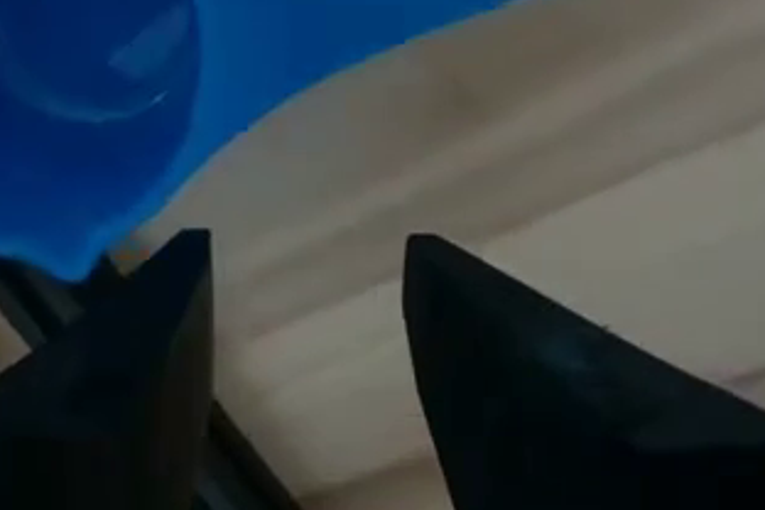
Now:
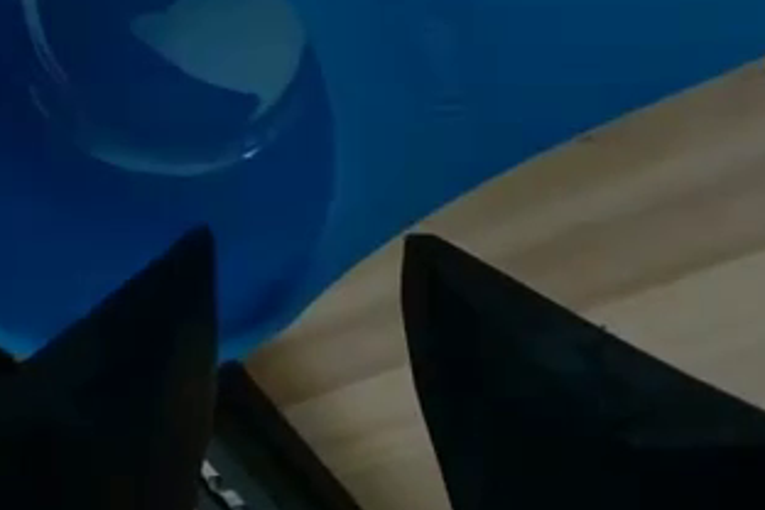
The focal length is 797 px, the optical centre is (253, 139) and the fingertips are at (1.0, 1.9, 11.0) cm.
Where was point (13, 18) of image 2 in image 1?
out of view
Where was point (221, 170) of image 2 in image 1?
[128, 117]
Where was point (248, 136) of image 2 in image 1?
[150, 88]
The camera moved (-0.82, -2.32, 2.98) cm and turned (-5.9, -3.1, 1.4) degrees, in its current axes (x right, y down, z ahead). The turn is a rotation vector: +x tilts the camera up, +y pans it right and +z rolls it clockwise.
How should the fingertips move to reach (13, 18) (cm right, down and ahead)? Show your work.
In image 1: out of view, so can't triangulate
Depth ~ 13.3 cm
Right of the camera = (x - centre x) * depth / focal length = (13 - 253) * 13.3 / 797 = -4.0 cm
Down from the camera = (y - centre y) * depth / focal length = (18 - 139) * 13.3 / 797 = -2.0 cm
Offset = (right, down, depth) - fingertips = (-4.0, -2.0, 13.3) - (1.0, 1.9, 11.0) = (-5.0, -3.9, 2.3) cm
Between the fingers? no
